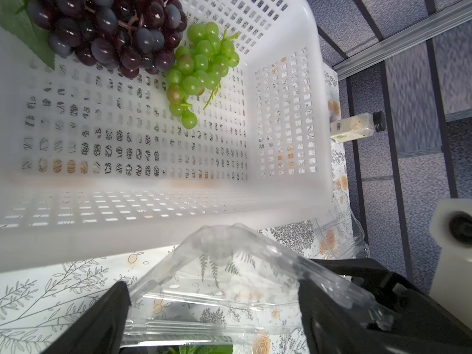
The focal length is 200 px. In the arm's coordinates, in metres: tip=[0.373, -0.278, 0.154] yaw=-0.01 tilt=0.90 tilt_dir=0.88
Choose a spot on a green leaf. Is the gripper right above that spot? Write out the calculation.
Green leaf: pixel (18, 25)
Spot straight below the gripper: (127, 251)
Offset right in the picture: about -0.097 m
Offset up in the picture: about 0.162 m
Picture right, in the arm's axes = (cos(yaw), sin(yaw)) = (cos(-0.01), sin(-0.01)) = (1.000, -0.010)
Picture up, in the arm's axes = (-sin(yaw), cos(yaw)) = (0.010, 1.000)
Move = offset right * picture right + offset up * picture up = -0.097 * (1.000, -0.010) + 0.162 * (0.010, 1.000) = (-0.095, 0.163) m
Target = tip + move = (0.373, -0.278) + (-0.095, 0.163) = (0.278, -0.115) m
Length of the move = sqrt((-0.095)^2 + 0.163^2) = 0.189 m
Lined up (within 0.02 m)? 0.189 >= 0.02, so no
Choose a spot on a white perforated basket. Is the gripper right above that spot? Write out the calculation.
White perforated basket: pixel (67, 171)
Spot straight below the gripper: (127, 251)
Offset right in the picture: about -0.056 m
Offset up in the picture: about 0.068 m
Picture right, in the arm's axes = (cos(yaw), sin(yaw)) = (cos(-0.01), sin(-0.01)) = (1.000, -0.010)
Picture up, in the arm's axes = (-sin(yaw), cos(yaw)) = (0.010, 1.000)
Move = offset right * picture right + offset up * picture up = -0.056 * (1.000, -0.010) + 0.068 * (0.010, 1.000) = (-0.055, 0.069) m
Target = tip + move = (0.373, -0.278) + (-0.055, 0.069) = (0.318, -0.209) m
Length of the move = sqrt((-0.055)^2 + 0.069^2) = 0.088 m
Lined up (within 0.02 m)? 0.088 >= 0.02, so no
